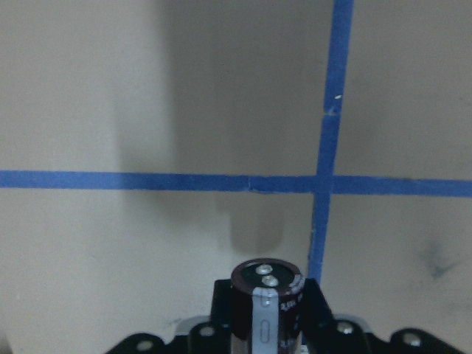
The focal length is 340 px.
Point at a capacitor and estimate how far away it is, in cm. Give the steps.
Location: (266, 284)
Endpoints: (231, 306), (300, 306)
Apparent size = 300 − 231 = 69 px
Physical size ≈ 2.7 cm
Distance = focal length × physical size / apparent size = 340 × 2.7 / 69 = 13.3 cm
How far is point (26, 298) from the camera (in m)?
0.201
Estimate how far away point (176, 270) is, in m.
0.201
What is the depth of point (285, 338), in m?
0.133
